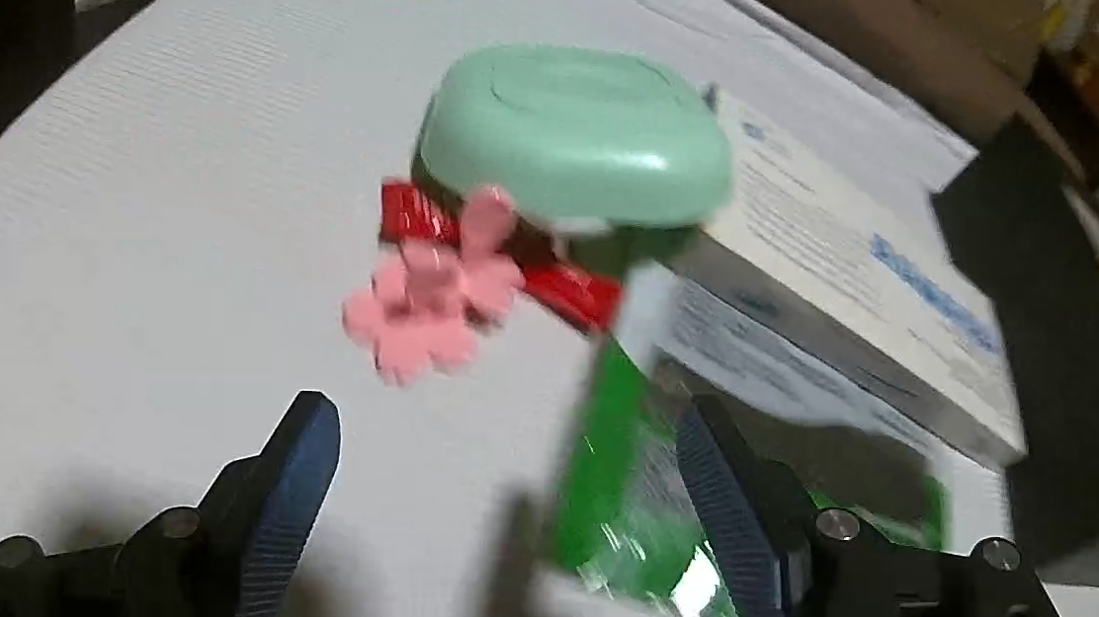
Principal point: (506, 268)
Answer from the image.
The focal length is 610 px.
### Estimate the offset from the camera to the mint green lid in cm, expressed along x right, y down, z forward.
(2.9, -4.2, 21.9)

